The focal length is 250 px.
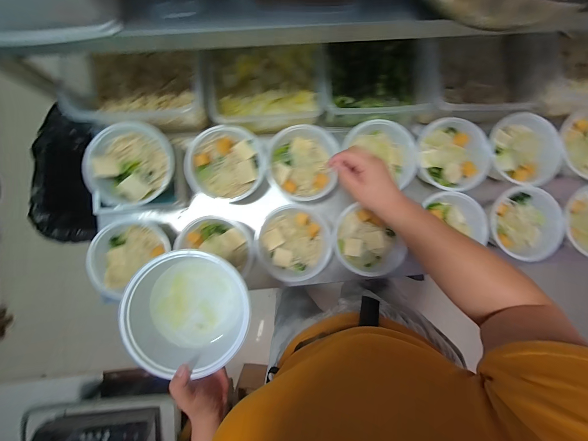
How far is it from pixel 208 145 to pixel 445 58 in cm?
60.2

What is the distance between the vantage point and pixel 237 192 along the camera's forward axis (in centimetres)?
57.0

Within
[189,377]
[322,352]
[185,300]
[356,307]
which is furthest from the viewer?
[356,307]

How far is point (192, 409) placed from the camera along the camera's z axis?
1.140ft

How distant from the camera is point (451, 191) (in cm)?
56.2

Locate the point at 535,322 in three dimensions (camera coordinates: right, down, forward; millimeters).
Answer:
(284, 120, 293)

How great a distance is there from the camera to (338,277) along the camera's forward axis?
0.63 meters

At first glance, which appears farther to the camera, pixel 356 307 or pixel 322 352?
pixel 356 307

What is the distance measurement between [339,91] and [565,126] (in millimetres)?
527

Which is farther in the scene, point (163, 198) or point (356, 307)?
point (163, 198)

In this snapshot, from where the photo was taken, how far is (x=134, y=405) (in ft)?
3.44

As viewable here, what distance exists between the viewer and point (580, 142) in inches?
23.16

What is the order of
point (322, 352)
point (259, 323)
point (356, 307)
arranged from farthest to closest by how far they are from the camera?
point (259, 323), point (356, 307), point (322, 352)

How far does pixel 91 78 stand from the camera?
1.699ft

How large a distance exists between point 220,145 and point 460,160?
0.56m

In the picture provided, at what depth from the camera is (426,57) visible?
58.6 cm

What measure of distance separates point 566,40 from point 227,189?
868 millimetres

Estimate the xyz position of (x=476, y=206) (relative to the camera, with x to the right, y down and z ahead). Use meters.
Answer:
(0.411, -0.030, 0.559)

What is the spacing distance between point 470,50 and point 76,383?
2.38m

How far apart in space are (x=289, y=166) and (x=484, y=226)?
18.12 inches

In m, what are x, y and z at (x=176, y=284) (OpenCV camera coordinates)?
(-0.205, 0.112, 0.434)

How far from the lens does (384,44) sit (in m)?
0.59
